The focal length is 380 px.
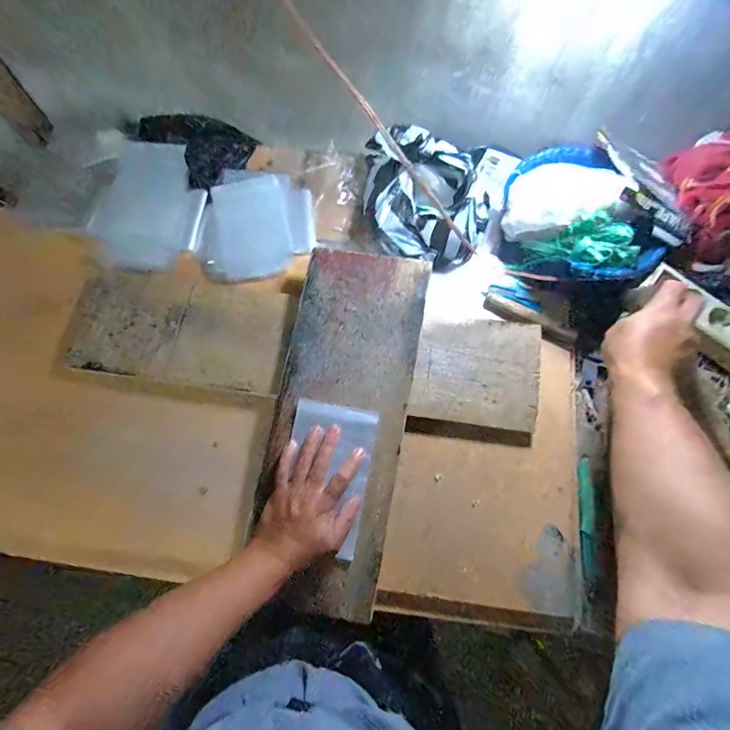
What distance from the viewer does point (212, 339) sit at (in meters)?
0.572

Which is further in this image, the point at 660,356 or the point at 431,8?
the point at 431,8

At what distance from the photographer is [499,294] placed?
0.598 meters

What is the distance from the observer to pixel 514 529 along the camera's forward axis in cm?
51.2

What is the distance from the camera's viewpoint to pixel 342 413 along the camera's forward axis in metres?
0.512

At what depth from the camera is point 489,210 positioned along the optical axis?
61.6 cm

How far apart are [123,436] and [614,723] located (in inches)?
22.01

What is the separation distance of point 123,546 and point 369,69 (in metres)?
0.741

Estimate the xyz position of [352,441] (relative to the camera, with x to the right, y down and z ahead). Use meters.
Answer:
(-0.017, 0.101, 0.495)

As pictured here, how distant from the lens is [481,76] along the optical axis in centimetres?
52.1

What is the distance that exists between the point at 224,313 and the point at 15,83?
52.7 cm

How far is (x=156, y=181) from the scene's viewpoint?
0.638m

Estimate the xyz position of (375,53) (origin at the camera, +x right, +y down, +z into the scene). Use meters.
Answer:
(0.014, -0.421, 0.510)

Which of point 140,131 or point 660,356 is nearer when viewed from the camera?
point 660,356

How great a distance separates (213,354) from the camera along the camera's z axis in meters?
0.564

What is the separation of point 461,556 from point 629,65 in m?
0.661

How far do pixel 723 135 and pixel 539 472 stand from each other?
52.5 cm

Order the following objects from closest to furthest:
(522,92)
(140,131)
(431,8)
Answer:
1. (431,8)
2. (522,92)
3. (140,131)

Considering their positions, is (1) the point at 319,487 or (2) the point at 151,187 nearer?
(1) the point at 319,487

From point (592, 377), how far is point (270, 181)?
62.0 centimetres

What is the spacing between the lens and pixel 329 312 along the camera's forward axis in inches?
21.30

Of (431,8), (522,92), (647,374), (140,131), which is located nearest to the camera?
(647,374)

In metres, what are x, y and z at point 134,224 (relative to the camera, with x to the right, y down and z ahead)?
(-0.384, -0.234, 0.631)
